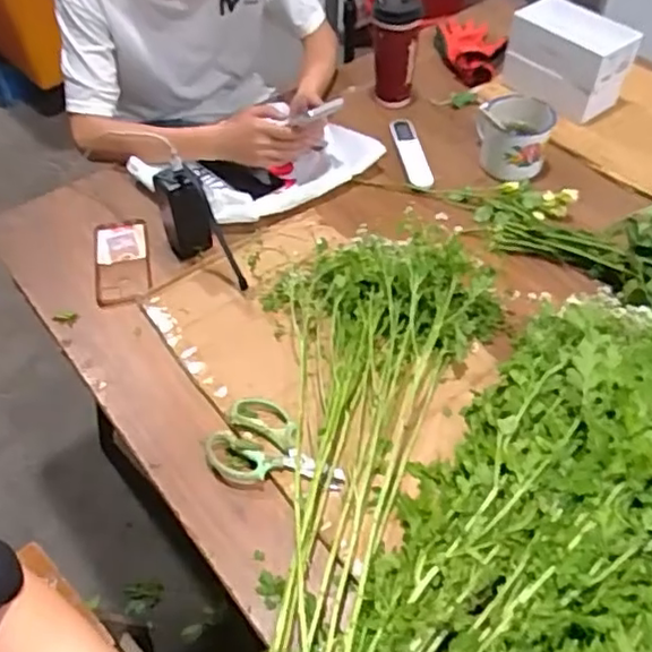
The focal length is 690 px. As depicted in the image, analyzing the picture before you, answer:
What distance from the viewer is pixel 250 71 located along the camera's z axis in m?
1.46

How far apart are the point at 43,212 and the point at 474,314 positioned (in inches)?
27.15

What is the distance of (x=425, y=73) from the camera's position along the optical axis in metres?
1.45

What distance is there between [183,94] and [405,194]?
0.52 metres

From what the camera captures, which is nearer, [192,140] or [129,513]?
[192,140]

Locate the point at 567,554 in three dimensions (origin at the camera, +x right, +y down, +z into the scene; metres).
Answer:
(0.222, 0.210, 0.637)

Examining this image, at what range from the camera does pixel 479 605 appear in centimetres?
64.5

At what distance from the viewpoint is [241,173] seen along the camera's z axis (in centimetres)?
114.0

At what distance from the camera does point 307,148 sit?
1.14 m

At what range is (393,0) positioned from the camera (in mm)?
1131

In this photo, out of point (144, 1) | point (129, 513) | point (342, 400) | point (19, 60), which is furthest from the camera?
point (19, 60)

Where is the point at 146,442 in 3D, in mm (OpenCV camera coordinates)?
(-214, 138, 825)

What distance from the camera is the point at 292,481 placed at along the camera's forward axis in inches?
30.72

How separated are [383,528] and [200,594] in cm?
87.1

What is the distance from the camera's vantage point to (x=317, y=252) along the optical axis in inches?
37.44

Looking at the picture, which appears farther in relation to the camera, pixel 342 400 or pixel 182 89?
pixel 182 89

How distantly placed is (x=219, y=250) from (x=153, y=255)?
103 mm

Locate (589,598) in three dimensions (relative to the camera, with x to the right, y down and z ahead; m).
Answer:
(0.237, 0.245, 0.624)

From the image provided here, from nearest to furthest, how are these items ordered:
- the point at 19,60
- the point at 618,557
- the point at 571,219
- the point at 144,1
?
the point at 618,557, the point at 571,219, the point at 144,1, the point at 19,60

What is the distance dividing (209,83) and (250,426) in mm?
890

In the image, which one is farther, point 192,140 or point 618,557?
point 192,140

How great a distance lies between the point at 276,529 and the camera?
760 mm

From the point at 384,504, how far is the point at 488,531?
0.410ft
